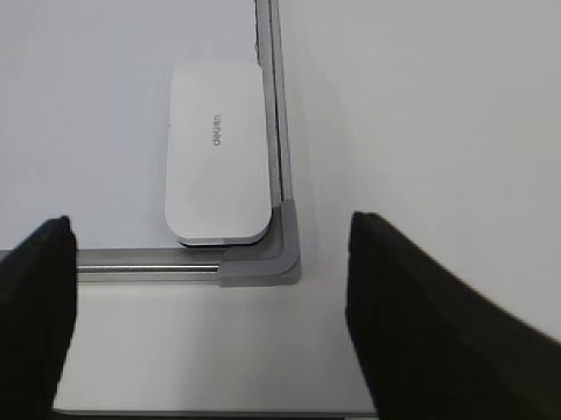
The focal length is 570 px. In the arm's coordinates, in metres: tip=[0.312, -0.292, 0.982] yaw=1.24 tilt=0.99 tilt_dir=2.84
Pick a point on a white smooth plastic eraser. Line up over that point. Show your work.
White smooth plastic eraser: at (218, 201)
Going straight down, the gripper lands at: (218, 397)
Error right in the picture ~ 0.002 m
Error up in the picture ~ 0.097 m
Picture right, in the arm's axes = (cos(yaw), sin(yaw)) = (cos(1.24), sin(1.24)) = (0.325, 0.946)
Picture up, in the arm's axes = (-sin(yaw), cos(yaw)) = (-0.946, 0.325)
Move = error right * picture right + error up * picture up = 0.002 * (0.325, 0.946) + 0.097 * (-0.946, 0.325) = (-0.091, 0.033) m
Goal = tip + move = (0.312, -0.292) + (-0.091, 0.033) = (0.221, -0.259) m
Length of the move = sqrt((-0.091)**2 + 0.033**2) = 0.097 m
Already lined up (within 0.02 m)? 0.097 >= 0.02, so no
